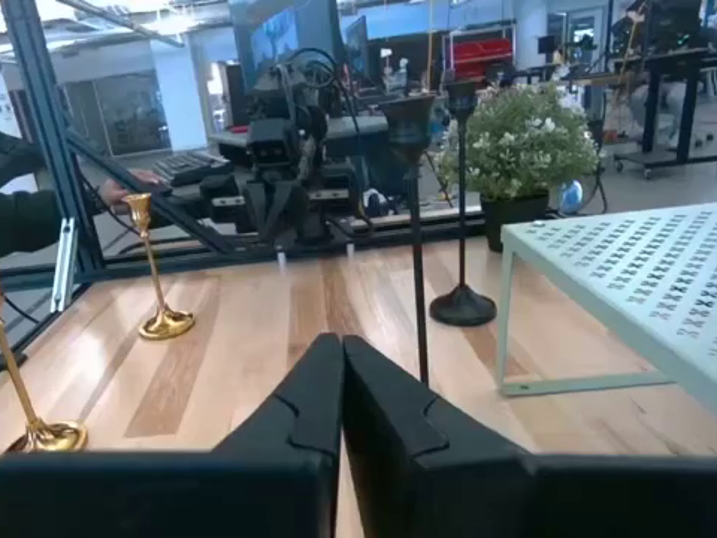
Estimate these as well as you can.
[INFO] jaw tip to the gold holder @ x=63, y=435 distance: 14.1 inches
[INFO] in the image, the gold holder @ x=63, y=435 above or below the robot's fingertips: below
